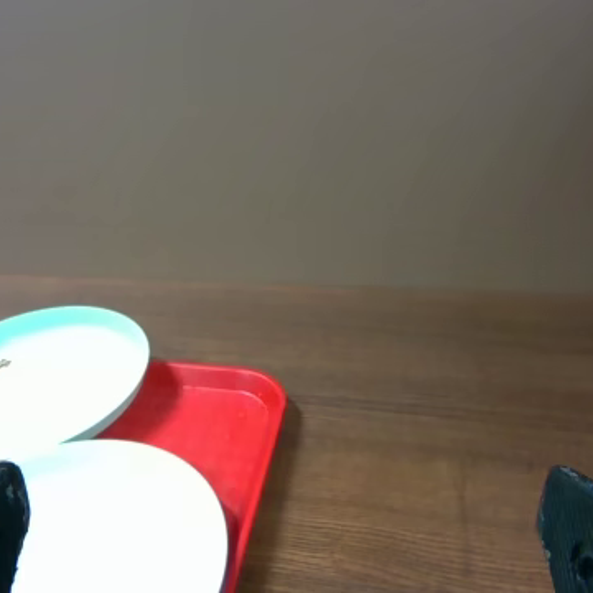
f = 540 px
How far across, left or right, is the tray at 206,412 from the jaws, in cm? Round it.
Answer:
left 6 cm
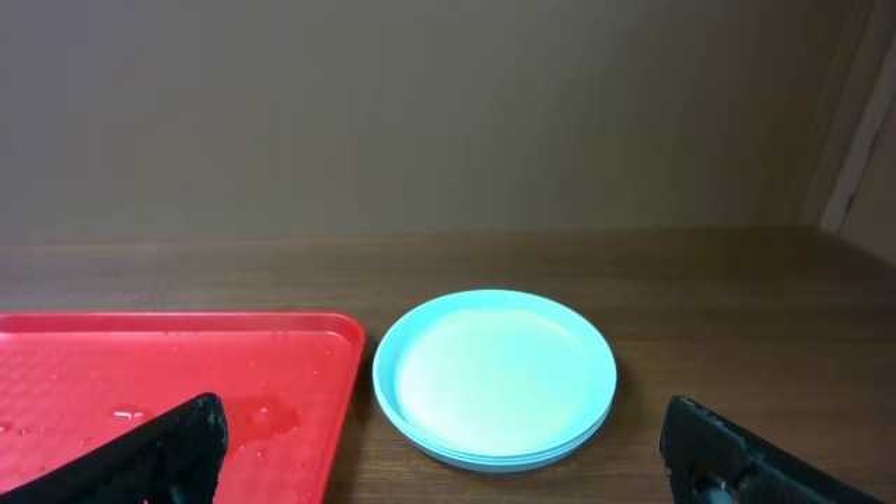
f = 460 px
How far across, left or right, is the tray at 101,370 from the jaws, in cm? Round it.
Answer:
left 30 cm
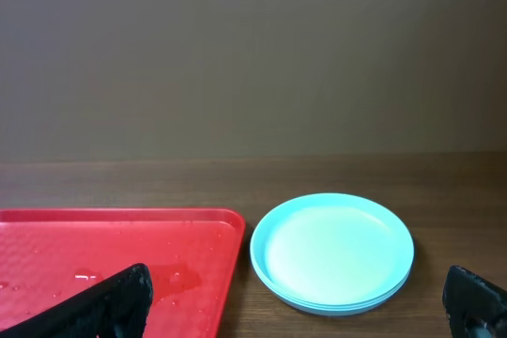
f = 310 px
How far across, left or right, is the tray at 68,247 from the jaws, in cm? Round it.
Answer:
left 30 cm
